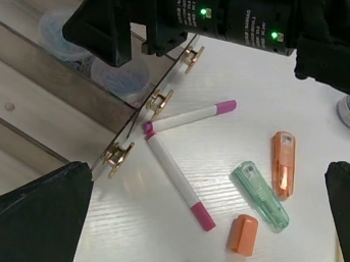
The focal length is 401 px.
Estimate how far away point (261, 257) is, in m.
0.420
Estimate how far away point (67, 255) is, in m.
0.129
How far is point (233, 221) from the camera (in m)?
0.425
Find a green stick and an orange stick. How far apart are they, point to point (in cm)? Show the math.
Green stick: at (259, 194), depth ≈ 44.4 cm
Orange stick: at (282, 164), depth ≈ 47.5 cm
Difference in the image plane ≈ 4.4 cm
Depth difference = 47.5 − 44.4 = 3.1 cm
Distance = √(difference in the image plane² + depth difference²) = √(4.4² + 3.1²) = 5.4 cm
